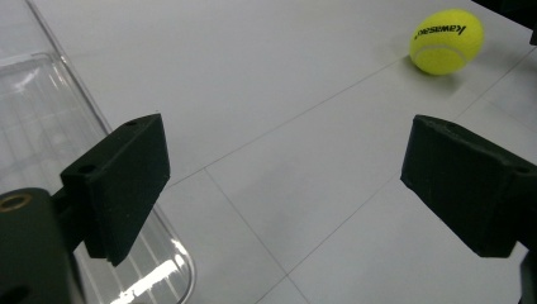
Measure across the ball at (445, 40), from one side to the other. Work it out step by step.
Physical size ≈ 6.2 cm
Opposite edges: (424, 19), (466, 62)
Size in the image = √((466 - 424)² + (62 - 19)²) = 60 px
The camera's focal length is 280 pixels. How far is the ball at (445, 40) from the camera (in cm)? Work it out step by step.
Distance from the camera = focal length × physical size / size in the image = 280 × 6.2 / 60 = 28.9 cm
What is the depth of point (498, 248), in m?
0.067
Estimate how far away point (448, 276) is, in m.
0.180
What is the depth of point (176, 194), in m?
0.181
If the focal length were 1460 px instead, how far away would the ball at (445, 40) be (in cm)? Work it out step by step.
Distance from the camera = focal length × physical size / size in the image = 1460 × 6.2 / 60 = 150.9 cm
